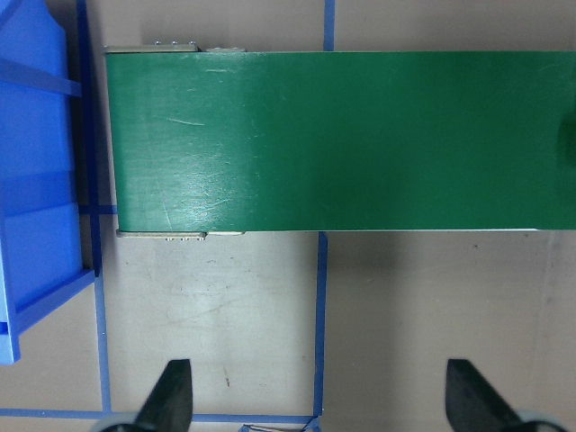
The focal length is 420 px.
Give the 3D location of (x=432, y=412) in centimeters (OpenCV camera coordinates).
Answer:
(16.1, 22.0, 47.1)

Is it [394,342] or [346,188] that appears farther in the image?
[394,342]

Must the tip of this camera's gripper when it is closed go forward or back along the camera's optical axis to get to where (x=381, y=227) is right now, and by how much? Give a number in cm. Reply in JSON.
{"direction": "forward", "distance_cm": 20.3}

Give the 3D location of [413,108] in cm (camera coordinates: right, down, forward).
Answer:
(10.3, -9.1, 34.7)

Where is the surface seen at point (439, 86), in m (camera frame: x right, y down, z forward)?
(0.123, -0.108, 0.344)

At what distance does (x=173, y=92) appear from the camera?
13.69 inches

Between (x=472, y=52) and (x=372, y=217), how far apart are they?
6.17 inches

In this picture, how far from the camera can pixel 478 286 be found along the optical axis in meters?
0.446

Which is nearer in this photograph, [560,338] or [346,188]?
[346,188]

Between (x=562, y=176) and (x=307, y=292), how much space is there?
260mm

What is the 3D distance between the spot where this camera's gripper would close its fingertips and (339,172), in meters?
0.221

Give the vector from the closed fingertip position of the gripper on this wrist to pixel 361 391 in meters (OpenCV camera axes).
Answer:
(0.067, 0.137, 0.307)

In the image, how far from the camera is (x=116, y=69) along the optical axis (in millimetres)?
345

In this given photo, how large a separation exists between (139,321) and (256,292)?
13.3cm

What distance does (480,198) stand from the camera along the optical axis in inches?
14.10

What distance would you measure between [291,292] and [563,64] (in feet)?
1.056

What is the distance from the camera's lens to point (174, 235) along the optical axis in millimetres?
366

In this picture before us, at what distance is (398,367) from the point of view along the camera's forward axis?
462 mm

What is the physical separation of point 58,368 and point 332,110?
40.8 cm

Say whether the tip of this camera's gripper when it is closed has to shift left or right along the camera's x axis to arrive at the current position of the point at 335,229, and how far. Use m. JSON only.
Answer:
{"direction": "right", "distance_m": 0.027}

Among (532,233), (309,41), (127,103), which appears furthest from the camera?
(532,233)

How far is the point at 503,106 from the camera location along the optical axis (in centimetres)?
34.6

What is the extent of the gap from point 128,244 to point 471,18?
0.412 meters

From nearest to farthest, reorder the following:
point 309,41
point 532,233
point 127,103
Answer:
point 127,103 < point 309,41 < point 532,233

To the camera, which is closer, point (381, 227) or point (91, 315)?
point (381, 227)

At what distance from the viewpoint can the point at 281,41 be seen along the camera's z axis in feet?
1.332

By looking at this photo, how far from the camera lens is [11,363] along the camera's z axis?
311 millimetres
